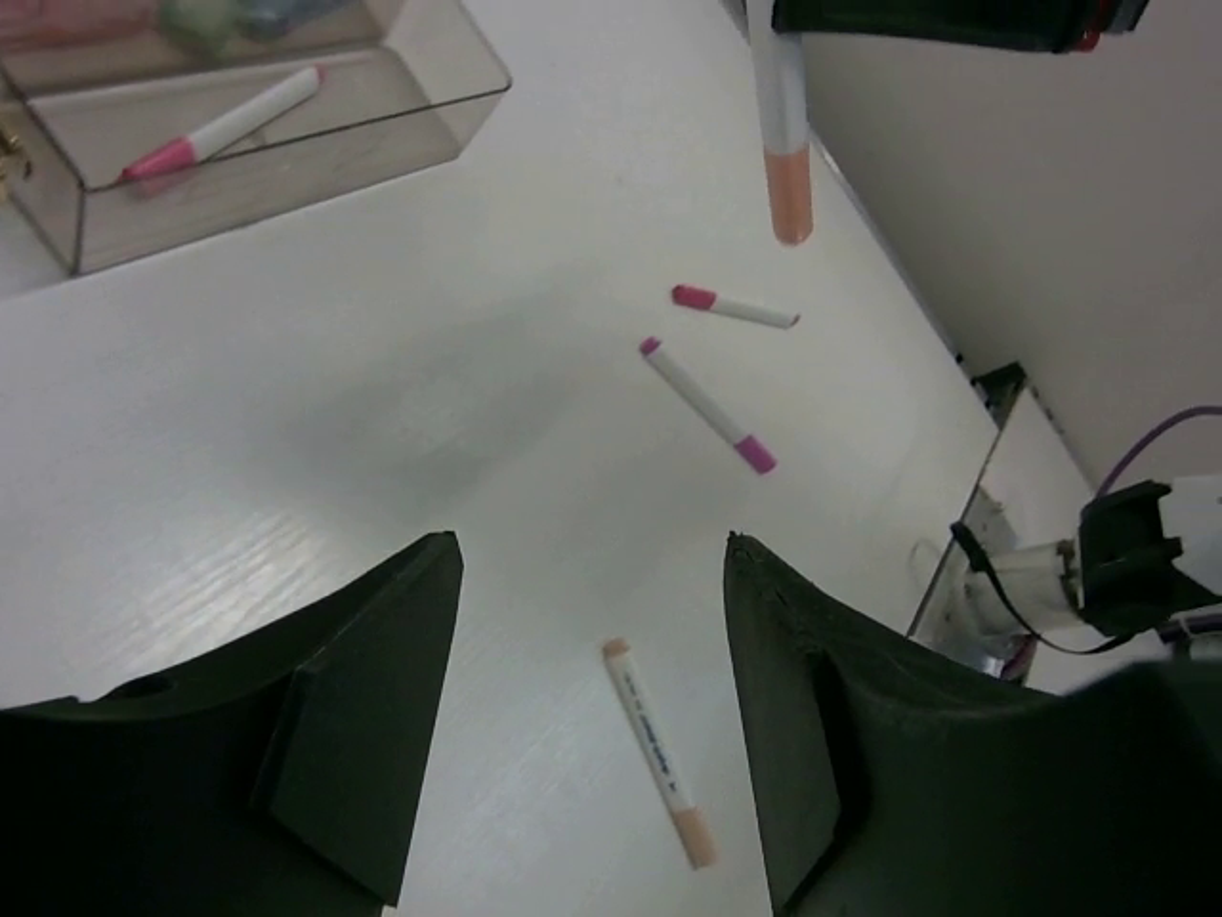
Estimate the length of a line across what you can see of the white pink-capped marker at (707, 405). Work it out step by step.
Real size: about 12.2 cm
Edges: (643, 341), (770, 468)
Size in the image = sqrt((770 - 643)^2 + (468 - 341)^2) = 180 px
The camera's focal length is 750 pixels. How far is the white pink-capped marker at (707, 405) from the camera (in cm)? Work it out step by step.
Depth = focal length * real size / size in the image = 750 * 12.2 / 180 = 50.8 cm
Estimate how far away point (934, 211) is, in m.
0.78
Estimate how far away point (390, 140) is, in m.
0.37
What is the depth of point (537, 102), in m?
0.50
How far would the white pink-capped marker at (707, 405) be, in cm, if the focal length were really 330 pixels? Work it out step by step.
Depth = focal length * real size / size in the image = 330 * 12.2 / 180 = 22.4 cm
